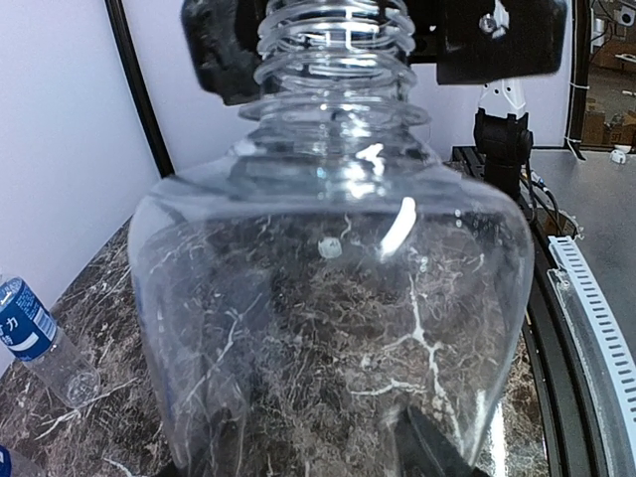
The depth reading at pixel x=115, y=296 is 474 millimetres.
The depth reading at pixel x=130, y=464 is 252 millimetres.
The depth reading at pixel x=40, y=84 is 463 millimetres.
